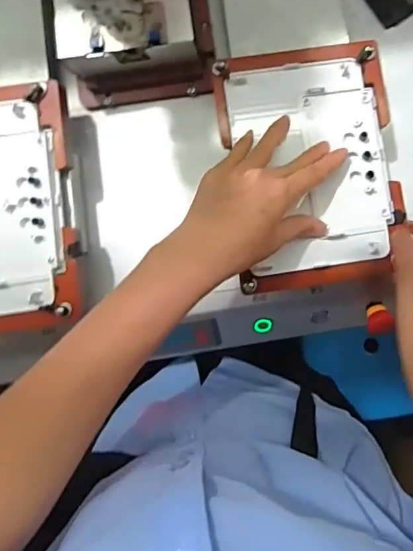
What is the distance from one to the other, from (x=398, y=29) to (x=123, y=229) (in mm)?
361

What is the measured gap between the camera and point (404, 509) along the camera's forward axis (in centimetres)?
48.4

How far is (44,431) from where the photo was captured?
0.343 metres

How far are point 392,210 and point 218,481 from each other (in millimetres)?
263

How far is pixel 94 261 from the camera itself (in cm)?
52.4

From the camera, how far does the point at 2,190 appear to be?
46.8cm

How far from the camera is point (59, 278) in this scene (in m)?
0.469

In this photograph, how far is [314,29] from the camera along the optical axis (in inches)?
17.69

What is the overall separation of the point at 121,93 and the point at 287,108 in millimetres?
182

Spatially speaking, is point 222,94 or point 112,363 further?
point 222,94

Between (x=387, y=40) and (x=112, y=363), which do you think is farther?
(x=387, y=40)

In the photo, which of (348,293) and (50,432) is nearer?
(50,432)

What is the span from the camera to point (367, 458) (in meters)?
0.483

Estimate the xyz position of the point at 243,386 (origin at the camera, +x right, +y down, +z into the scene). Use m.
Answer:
(0.041, 0.109, 0.528)

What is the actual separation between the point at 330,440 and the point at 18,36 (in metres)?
0.494

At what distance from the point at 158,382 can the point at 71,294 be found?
0.554 feet

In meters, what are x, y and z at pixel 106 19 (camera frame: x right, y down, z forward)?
(-0.077, -0.197, 0.364)

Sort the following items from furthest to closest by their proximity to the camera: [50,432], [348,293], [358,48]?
1. [348,293]
2. [358,48]
3. [50,432]

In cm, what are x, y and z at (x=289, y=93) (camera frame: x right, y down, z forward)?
(7.6, -17.0, 42.7)

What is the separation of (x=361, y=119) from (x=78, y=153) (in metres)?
0.289

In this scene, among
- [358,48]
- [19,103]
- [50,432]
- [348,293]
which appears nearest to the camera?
[50,432]

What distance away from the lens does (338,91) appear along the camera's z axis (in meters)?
0.423

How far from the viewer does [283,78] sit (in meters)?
0.425
